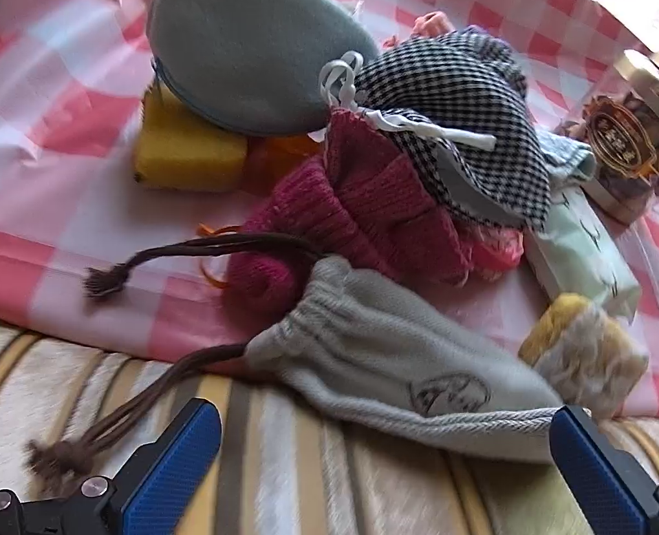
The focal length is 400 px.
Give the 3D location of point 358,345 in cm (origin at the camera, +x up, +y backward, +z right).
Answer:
(-2.7, -13.6, 1.0)

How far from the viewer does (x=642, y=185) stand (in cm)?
28.0

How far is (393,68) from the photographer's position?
0.510ft

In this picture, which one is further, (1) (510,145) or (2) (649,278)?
(2) (649,278)

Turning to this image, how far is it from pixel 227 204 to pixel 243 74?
6.2cm

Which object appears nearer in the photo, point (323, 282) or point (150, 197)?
point (323, 282)

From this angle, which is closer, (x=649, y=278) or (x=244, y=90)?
(x=244, y=90)

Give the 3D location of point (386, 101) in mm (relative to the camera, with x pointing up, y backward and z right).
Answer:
(70, -156, 22)

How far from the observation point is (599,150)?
0.295 metres

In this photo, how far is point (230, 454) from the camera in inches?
4.41

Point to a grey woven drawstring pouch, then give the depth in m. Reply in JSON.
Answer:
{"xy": [392, 362], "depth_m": 0.137}

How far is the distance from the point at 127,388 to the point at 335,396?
0.244 ft

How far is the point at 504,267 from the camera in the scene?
192mm

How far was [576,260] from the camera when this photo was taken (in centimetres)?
19.5

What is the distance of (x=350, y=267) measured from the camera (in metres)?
0.147

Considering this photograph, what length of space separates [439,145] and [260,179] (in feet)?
0.295

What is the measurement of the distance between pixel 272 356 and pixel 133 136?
14.6cm

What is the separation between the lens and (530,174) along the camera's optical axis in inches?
5.95
